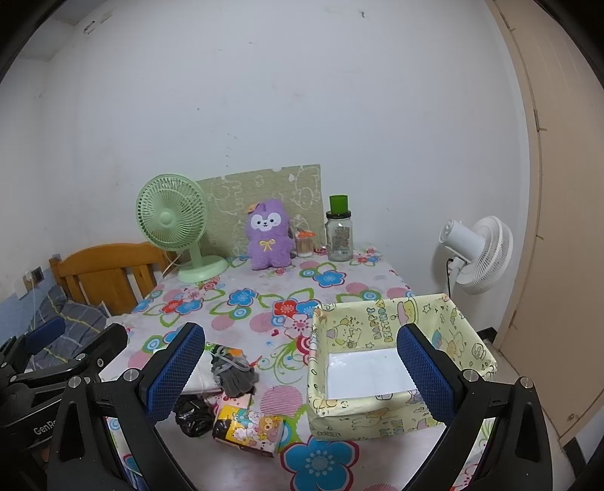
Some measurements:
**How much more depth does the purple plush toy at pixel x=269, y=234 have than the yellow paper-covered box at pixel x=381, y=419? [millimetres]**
~498 millimeters.

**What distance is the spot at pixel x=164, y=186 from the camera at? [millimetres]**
~504 millimeters.

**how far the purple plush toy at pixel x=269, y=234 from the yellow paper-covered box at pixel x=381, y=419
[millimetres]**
~571 millimeters.

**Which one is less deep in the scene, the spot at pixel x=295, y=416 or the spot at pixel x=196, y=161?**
The spot at pixel x=295, y=416.

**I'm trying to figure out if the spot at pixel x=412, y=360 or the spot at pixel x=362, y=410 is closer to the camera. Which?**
The spot at pixel x=412, y=360.

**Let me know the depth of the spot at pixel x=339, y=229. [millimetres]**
~647 millimeters.

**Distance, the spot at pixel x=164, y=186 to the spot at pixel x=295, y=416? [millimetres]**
~578 millimeters.

